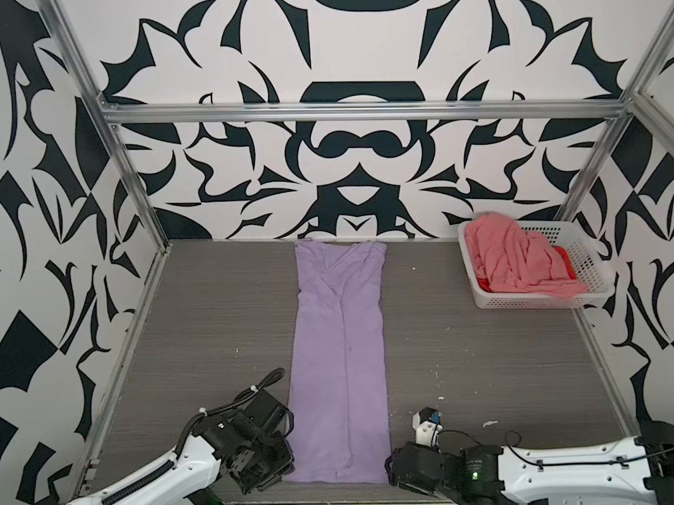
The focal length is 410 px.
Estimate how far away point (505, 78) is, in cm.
91.5
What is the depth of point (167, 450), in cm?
54.7
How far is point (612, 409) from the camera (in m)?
0.91
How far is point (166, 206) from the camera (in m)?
1.19
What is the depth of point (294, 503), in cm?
78.9
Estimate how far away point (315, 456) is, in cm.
83.8
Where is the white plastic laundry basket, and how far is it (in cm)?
(589, 267), 107.7 cm
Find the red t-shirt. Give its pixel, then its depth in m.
(570, 269), 1.093 m
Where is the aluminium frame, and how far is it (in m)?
(618, 108), 0.946 m
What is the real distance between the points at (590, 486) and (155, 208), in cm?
118.0
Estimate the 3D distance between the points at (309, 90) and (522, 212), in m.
0.71
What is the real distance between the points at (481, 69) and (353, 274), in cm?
57.4
